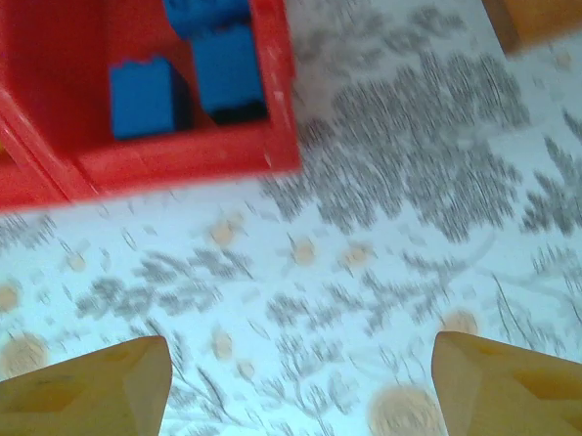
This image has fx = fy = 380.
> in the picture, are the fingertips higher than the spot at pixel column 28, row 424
yes
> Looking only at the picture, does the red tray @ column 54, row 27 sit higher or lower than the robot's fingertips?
higher
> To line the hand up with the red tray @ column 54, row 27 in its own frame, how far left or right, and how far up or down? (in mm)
119 mm left, 73 mm up
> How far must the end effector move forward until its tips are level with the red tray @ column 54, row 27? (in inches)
5.4 in
